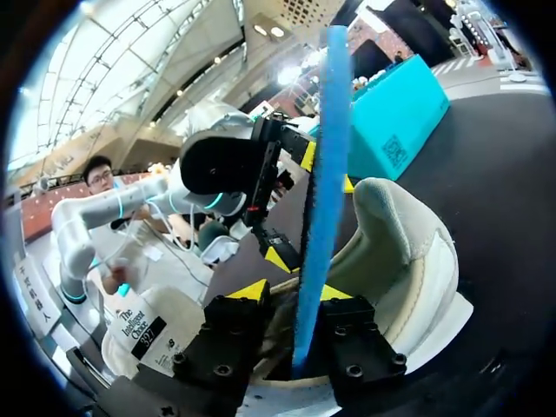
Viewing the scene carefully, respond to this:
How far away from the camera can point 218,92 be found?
5062 millimetres

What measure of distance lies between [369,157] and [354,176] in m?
0.123

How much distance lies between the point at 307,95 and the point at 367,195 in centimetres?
647.3

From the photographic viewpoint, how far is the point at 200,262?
2.671 ft

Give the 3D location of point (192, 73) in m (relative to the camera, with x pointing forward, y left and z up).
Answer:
(3.728, 2.979, 4.269)

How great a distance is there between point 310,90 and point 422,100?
619.9 cm

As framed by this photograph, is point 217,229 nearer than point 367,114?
No

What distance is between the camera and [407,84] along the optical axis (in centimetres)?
22.2

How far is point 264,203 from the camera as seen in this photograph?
213 millimetres

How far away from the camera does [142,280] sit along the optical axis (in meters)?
0.573

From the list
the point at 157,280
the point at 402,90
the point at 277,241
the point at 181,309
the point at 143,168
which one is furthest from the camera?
the point at 143,168

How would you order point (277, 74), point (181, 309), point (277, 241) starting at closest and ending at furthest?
1. point (181, 309)
2. point (277, 241)
3. point (277, 74)

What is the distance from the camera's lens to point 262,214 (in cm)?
21.6

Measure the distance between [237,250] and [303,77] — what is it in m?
6.423

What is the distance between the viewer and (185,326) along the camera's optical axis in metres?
0.092

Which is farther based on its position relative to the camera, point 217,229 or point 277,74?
point 277,74

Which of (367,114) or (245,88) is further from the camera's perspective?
(245,88)

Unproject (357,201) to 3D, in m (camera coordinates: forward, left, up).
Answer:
(0.091, -0.035, 0.007)

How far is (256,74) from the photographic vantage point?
500.2 cm

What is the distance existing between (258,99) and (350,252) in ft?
23.030

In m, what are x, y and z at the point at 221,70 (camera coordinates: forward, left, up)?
(4.383, 2.305, 4.757)

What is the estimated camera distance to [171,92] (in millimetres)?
3779

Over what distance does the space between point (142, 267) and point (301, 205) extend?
73.6 centimetres
